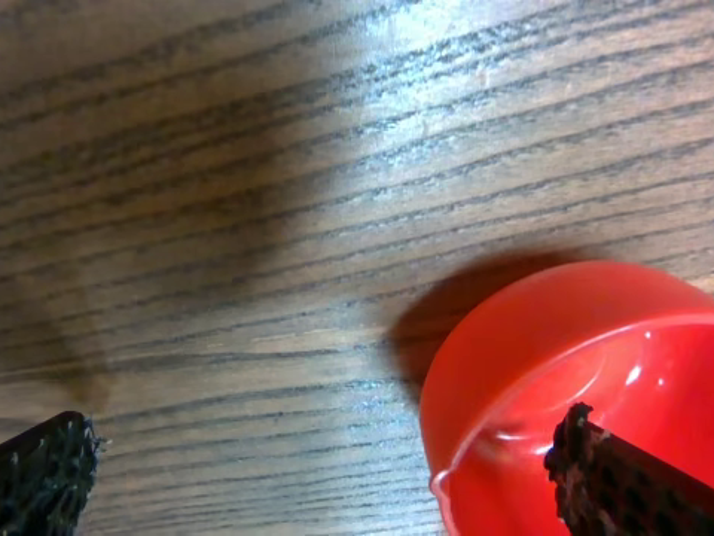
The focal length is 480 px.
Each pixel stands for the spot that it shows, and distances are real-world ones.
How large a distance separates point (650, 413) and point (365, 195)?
78 mm

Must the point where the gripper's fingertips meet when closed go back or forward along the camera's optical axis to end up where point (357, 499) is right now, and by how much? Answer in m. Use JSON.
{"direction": "forward", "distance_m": 0.026}

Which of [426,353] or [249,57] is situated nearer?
[249,57]

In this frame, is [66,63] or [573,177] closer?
[66,63]

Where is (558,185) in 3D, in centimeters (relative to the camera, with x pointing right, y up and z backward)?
(4.0, 1.7, -9.9)

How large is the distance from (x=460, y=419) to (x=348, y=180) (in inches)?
1.85

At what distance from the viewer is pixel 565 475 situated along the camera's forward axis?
0.10m

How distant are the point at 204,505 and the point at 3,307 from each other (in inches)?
2.53

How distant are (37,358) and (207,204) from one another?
4.9 cm

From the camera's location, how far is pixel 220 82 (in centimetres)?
8.3

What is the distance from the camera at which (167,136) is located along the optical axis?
0.278 feet

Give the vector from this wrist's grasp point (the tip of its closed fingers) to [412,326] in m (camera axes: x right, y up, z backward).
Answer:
(0.018, 0.021, -0.011)

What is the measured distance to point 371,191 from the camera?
0.09m

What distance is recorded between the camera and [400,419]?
0.374 ft

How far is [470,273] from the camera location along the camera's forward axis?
0.10m

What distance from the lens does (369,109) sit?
8.8cm

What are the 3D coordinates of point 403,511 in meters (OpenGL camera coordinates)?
(0.012, -0.063, -0.124)

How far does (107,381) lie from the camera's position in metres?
0.10

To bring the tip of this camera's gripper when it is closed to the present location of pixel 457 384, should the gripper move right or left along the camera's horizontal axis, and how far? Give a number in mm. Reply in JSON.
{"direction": "right", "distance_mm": 24}

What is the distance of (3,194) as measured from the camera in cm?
8.4

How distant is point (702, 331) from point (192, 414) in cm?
10.5

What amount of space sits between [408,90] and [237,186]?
0.04 meters

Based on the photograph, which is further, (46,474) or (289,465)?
(289,465)

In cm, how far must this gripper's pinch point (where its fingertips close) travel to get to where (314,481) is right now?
2.9

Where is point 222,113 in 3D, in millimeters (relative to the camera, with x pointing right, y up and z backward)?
(-24, 27, -85)
